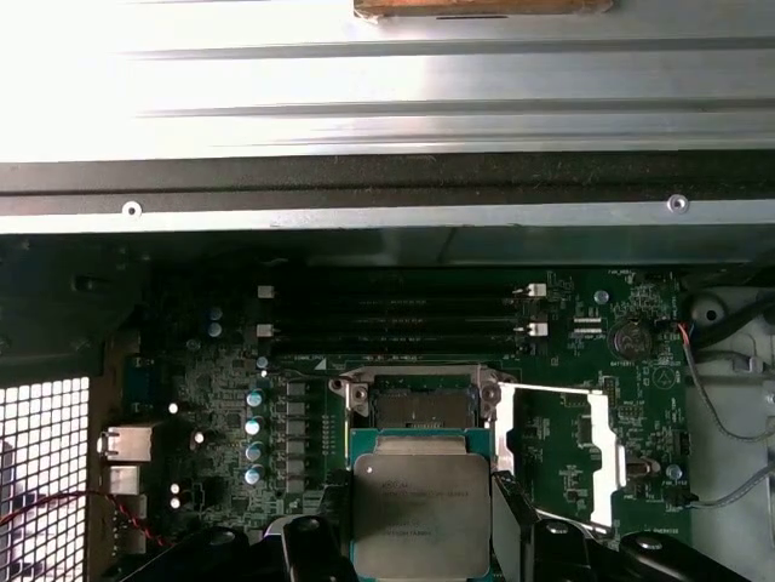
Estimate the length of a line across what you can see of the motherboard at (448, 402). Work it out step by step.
True span ~ 30.6 cm
Endpoints: (124, 401), (684, 404)
Span in the image = sqrt((684 - 124)**2 + (404 - 401)**2) = 560 px
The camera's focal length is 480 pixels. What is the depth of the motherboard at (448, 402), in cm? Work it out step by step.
Depth = focal length * true span / span in the image = 480 * 30.6 / 560 = 26.2 cm
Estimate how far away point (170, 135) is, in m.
0.299
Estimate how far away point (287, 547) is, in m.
0.100
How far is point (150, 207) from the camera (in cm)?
12.2
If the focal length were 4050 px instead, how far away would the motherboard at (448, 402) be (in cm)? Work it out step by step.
Depth = focal length * true span / span in the image = 4050 * 30.6 / 560 = 221.3 cm
